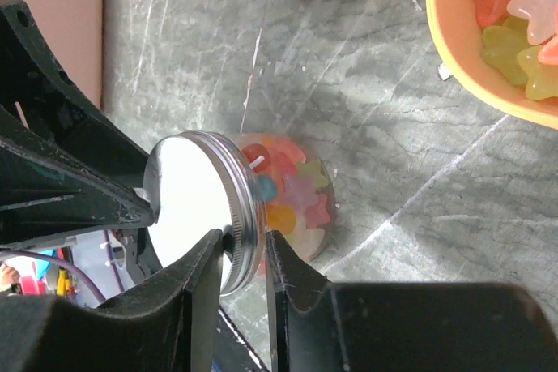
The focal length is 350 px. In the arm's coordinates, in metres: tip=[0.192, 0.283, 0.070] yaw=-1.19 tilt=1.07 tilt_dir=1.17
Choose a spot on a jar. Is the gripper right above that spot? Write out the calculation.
Jar: pixel (244, 186)
Where the gripper would land: (245, 237)
Offset right in the picture ~ -0.004 m
Offset up in the picture ~ 0.021 m
Picture right, in the arm's axes = (cos(yaw), sin(yaw)) = (cos(-1.19), sin(-1.19)) = (0.372, -0.928)
Picture up, in the arm's axes = (-sin(yaw), cos(yaw)) = (0.928, 0.372)
Move = offset right * picture right + offset up * picture up = -0.004 * (0.372, -0.928) + 0.021 * (0.928, 0.372) = (0.018, 0.012) m
Goal = tip + move = (0.192, 0.283) + (0.018, 0.012) = (0.210, 0.295) m
Length of the move = sqrt(0.018**2 + 0.012**2) = 0.022 m
Lined up (within 0.02 m)? 0.022 >= 0.02, so no
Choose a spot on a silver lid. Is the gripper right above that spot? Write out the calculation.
Silver lid: pixel (201, 186)
Where the gripper would land: (245, 237)
Offset right in the picture ~ -0.023 m
Offset up in the picture ~ 0.019 m
Picture right, in the arm's axes = (cos(yaw), sin(yaw)) = (cos(-1.19), sin(-1.19)) = (0.372, -0.928)
Picture up, in the arm's axes = (-sin(yaw), cos(yaw)) = (0.928, 0.372)
Move = offset right * picture right + offset up * picture up = -0.023 * (0.372, -0.928) + 0.019 * (0.928, 0.372) = (0.009, 0.028) m
Goal = tip + move = (0.192, 0.283) + (0.009, 0.028) = (0.201, 0.311) m
Length of the move = sqrt(0.009**2 + 0.028**2) = 0.029 m
Lined up (within 0.02 m)? 0.029 >= 0.02, so no
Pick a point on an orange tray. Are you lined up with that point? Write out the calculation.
Orange tray: pixel (456, 32)
Where the gripper would land: (245, 237)
Offset right in the picture ~ 0.068 m
Offset up in the picture ~ 0.072 m
Picture right, in the arm's axes = (cos(yaw), sin(yaw)) = (cos(-1.19), sin(-1.19)) = (0.372, -0.928)
Picture up, in the arm's axes = (-sin(yaw), cos(yaw)) = (0.928, 0.372)
Move = offset right * picture right + offset up * picture up = 0.068 * (0.372, -0.928) + 0.072 * (0.928, 0.372) = (0.092, -0.036) m
Goal = tip + move = (0.192, 0.283) + (0.092, -0.036) = (0.284, 0.247) m
Length of the move = sqrt(0.092**2 + (-0.036)**2) = 0.099 m
Lined up (within 0.02 m)? 0.099 >= 0.02, so no
